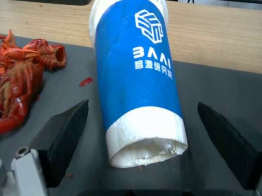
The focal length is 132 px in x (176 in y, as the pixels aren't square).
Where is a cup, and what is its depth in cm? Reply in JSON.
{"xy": [139, 90], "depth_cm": 9.2}
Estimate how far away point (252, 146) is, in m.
0.069
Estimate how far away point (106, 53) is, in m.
0.113
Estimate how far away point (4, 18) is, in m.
0.284
